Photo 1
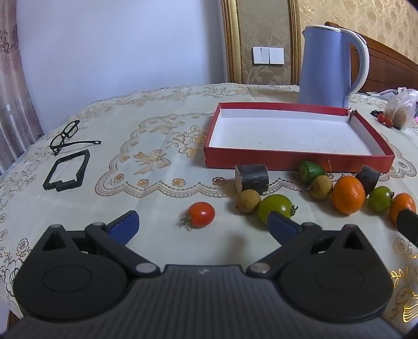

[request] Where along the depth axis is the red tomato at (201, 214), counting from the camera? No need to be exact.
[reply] 19 cm
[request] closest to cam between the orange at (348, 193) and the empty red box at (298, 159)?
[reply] the orange
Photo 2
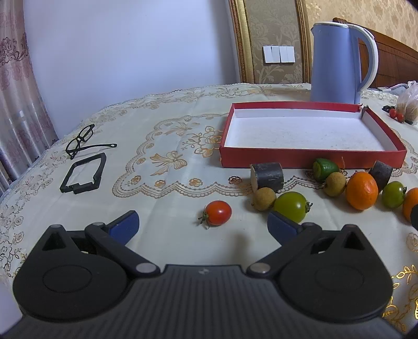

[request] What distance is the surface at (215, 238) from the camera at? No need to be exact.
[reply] 18 cm
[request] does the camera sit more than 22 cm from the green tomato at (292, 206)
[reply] no
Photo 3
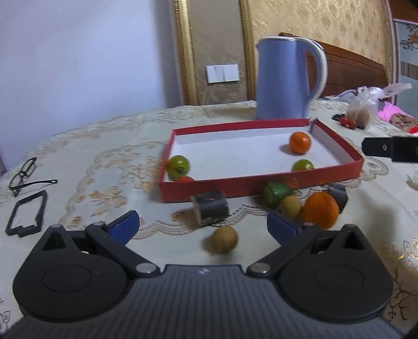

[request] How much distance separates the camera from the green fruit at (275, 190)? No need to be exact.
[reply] 21 cm
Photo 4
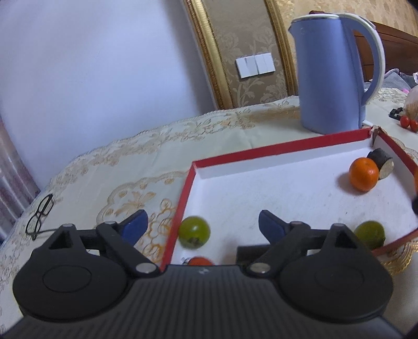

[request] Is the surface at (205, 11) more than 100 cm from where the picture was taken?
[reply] no
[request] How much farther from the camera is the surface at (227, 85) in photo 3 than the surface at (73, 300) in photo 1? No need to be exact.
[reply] 91 cm
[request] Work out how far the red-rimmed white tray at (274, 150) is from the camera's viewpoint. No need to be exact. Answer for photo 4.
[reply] 27 cm
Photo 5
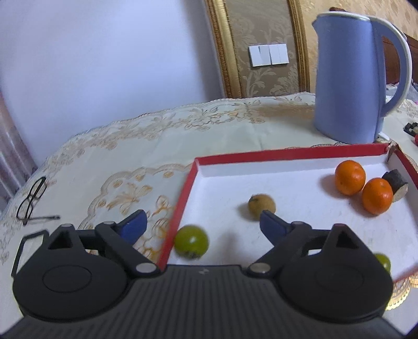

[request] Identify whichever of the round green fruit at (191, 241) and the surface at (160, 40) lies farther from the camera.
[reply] the surface at (160, 40)
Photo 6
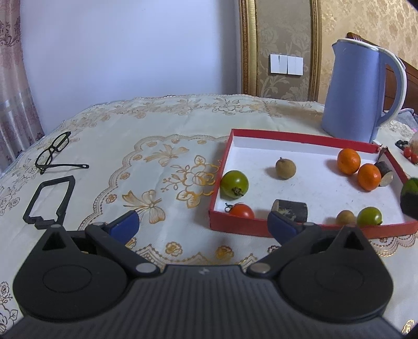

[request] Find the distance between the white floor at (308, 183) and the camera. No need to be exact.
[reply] 25 cm
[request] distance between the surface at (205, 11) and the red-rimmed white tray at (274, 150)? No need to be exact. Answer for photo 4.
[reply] 71 cm
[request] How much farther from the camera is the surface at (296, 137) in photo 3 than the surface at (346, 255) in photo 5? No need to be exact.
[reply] 26 cm
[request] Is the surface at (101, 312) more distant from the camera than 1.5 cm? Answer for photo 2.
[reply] yes
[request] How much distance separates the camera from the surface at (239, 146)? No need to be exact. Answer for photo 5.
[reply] 34 cm
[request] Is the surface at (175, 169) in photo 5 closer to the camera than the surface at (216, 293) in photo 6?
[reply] no
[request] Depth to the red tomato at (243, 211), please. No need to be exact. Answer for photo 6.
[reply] 19 cm
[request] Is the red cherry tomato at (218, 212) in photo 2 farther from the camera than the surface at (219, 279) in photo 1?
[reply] yes
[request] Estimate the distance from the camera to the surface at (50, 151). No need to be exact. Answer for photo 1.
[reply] 39 cm
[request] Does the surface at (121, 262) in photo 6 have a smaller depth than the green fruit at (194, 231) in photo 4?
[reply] yes
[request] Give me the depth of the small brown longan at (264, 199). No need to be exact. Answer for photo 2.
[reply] 19 cm
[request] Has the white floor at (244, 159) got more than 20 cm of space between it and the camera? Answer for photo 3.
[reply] yes
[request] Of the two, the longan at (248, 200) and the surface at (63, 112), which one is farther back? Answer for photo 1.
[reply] the surface at (63, 112)
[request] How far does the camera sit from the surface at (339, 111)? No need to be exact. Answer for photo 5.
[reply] 26 cm
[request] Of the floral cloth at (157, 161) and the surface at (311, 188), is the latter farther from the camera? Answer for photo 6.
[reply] no
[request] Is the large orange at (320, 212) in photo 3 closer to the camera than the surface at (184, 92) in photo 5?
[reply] yes
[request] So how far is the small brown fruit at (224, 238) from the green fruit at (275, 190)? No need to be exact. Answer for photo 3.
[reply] 8 cm
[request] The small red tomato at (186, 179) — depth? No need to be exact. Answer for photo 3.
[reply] 25 cm
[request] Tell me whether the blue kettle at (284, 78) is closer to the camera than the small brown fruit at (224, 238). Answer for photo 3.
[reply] no
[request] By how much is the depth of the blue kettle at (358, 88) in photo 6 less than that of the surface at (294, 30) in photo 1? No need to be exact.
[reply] 46 cm
